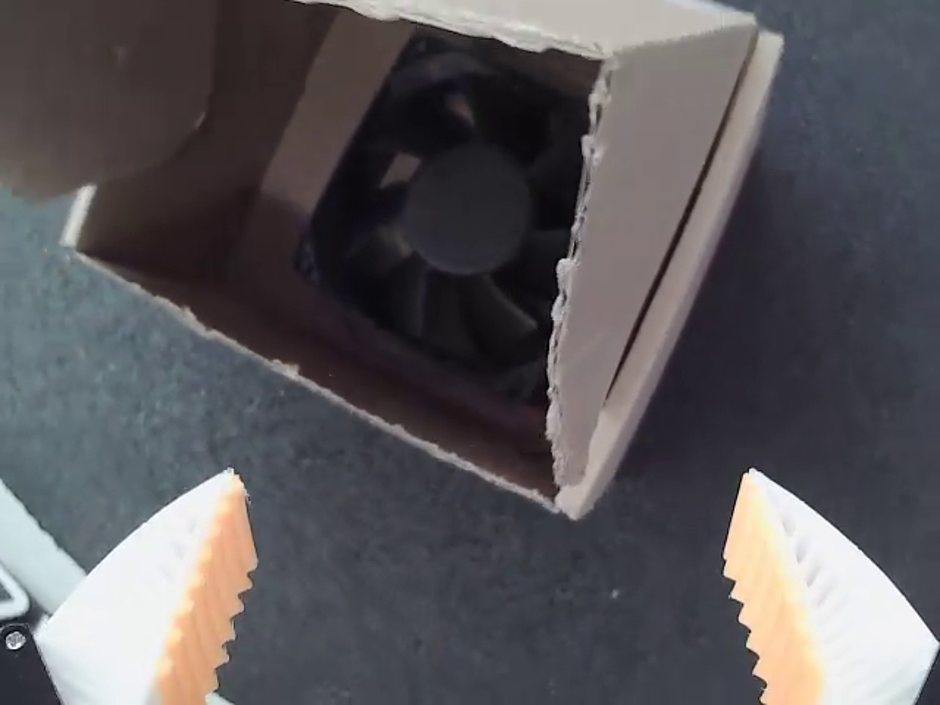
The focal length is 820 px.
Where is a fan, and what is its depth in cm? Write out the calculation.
Location: (458, 235)
Edges: (434, 354), (487, 65)
Apparent size = sqrt((487 - 434)^2 + (354 - 65)^2) = 294 px
Physical size ≈ 9.6 cm
Distance from the camera = focal length * physical size / apparent size = 820 * 9.6 / 294 = 26.8 cm
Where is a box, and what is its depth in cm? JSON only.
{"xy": [210, 118], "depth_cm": 25.4}
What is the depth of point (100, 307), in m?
0.320
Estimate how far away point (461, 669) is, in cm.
27.6
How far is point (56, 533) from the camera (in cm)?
32.6
